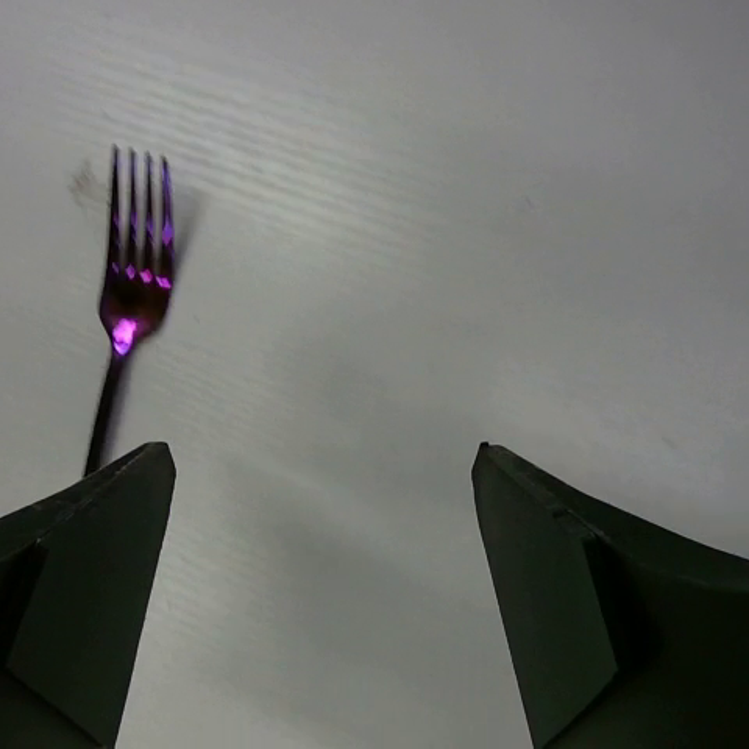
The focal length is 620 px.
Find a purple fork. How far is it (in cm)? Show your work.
Location: (139, 276)
Edge pixels: (100, 311), (164, 316)
Apparent span = √((164 − 100)² + (316 − 311)²) = 64 px
Real span ≈ 2.1 cm
Depth = focal length × real span ÷ apparent span = 620 × 2.1 ÷ 64 = 20.3 cm
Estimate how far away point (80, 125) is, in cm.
20.1
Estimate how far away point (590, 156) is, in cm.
18.4
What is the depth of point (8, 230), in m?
0.206
